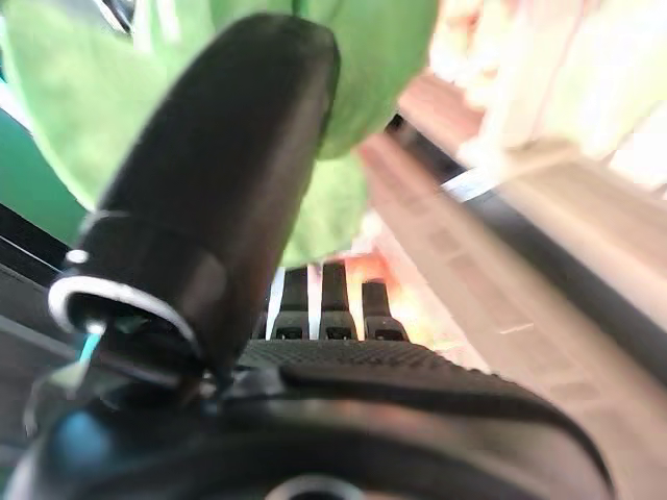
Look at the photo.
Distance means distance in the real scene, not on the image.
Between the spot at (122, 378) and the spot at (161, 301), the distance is 0.015 m.
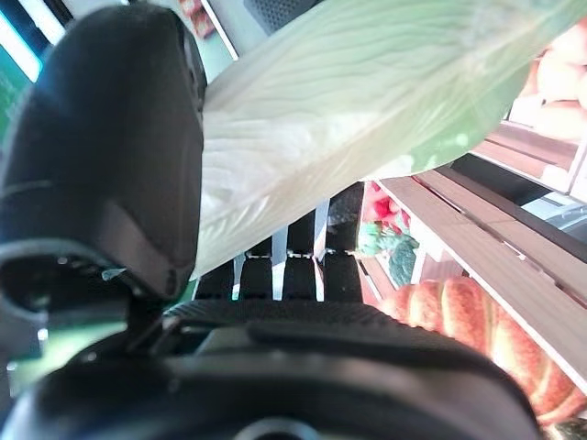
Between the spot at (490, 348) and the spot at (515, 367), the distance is 0.023 m.
